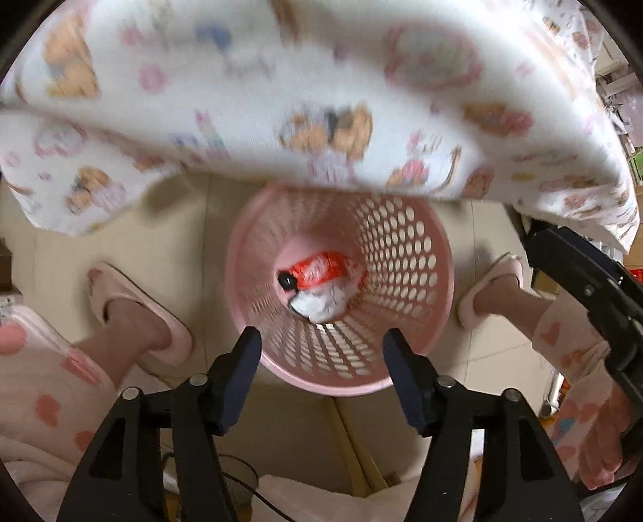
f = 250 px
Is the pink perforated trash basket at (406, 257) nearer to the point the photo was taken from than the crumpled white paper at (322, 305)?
Yep
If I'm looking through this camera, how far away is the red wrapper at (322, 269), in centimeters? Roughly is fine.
44 cm
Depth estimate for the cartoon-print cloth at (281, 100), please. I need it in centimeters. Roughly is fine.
7 cm
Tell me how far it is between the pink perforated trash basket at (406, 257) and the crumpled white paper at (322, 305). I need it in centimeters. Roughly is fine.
18 cm
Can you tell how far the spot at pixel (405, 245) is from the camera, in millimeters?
312 mm
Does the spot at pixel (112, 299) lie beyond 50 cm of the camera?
Nope
